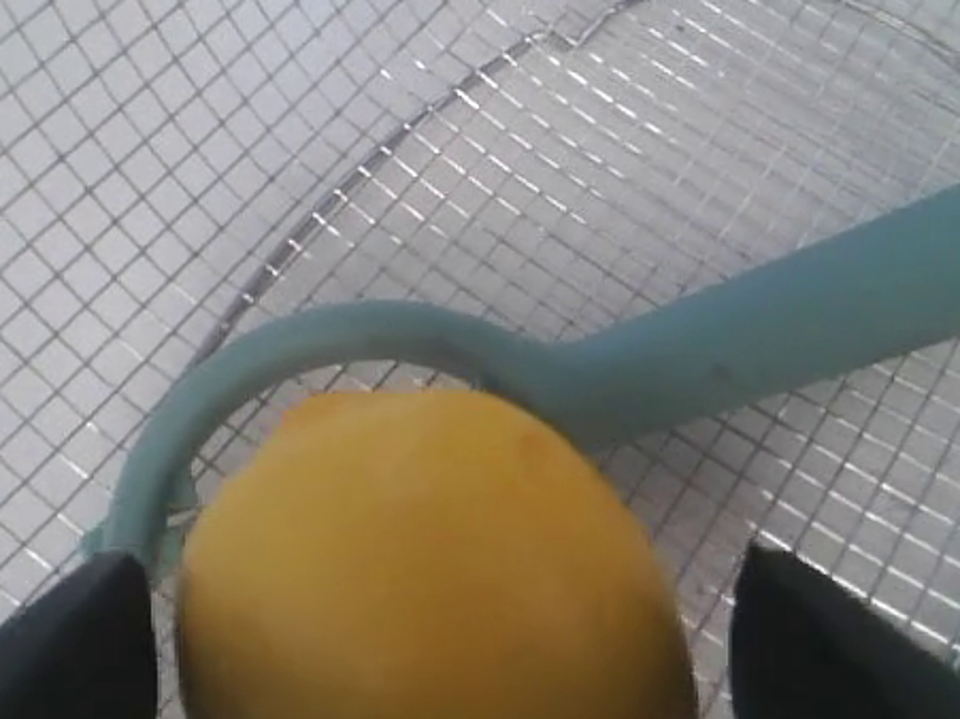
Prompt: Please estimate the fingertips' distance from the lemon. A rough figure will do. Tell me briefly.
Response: The distance from the fingertips to the lemon is 0.03 m.

